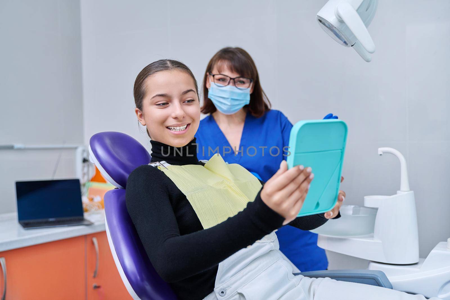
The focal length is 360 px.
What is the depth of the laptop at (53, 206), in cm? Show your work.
Endpoints: (17, 205), (82, 201)
Physical span: about 32.4 cm
Span in pixels = sqrt((82 - 17)^2 + (205 - 201)^2) = 65 px
Distance = focal length * physical span / span in pixels = 360 * 32.4 / 65 = 179.4 cm
